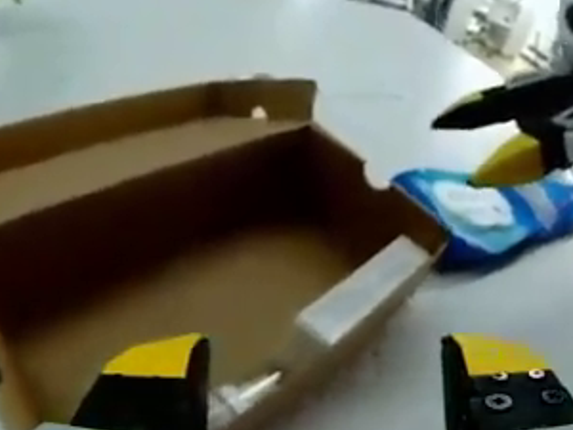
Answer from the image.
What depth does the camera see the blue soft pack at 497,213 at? roughly 393 millimetres
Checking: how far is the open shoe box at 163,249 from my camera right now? roughly 303 millimetres
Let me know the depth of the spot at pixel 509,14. roughly 3841 millimetres
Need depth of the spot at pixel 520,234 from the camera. roughly 382 millimetres
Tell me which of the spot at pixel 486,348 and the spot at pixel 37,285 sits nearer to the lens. the spot at pixel 486,348
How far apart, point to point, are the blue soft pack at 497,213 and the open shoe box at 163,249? roughly 334 millimetres
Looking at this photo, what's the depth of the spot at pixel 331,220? roughly 352 millimetres
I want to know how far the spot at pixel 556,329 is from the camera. roughly 331 millimetres
